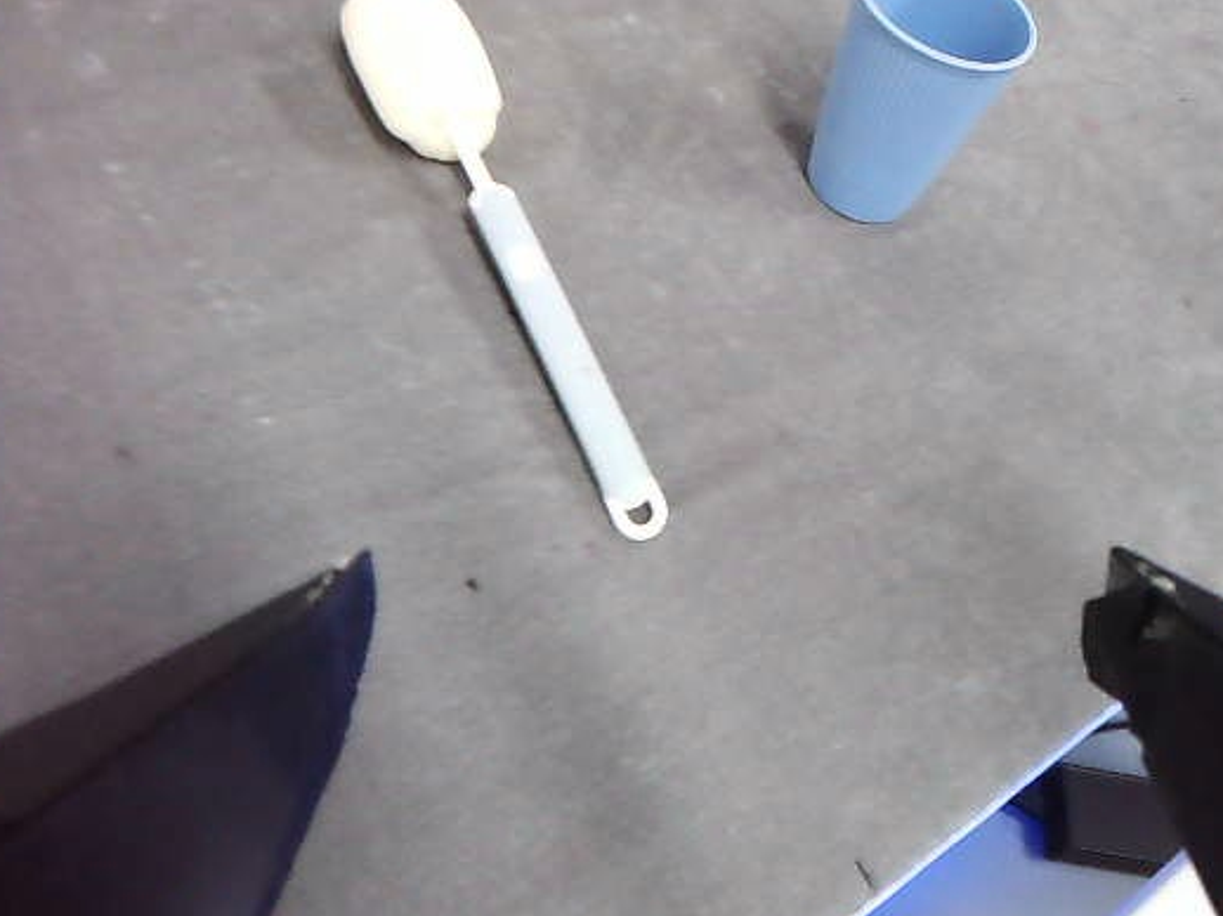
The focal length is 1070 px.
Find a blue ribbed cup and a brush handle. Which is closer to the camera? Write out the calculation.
Blue ribbed cup: pixel (877, 123), depth ≈ 47.2 cm
Brush handle: pixel (567, 357), depth ≈ 40.9 cm
Comparison: 40.9 < 47.2
Closer to the camera: brush handle
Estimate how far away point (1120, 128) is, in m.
0.633
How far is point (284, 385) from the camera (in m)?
0.387
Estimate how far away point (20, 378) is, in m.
0.361
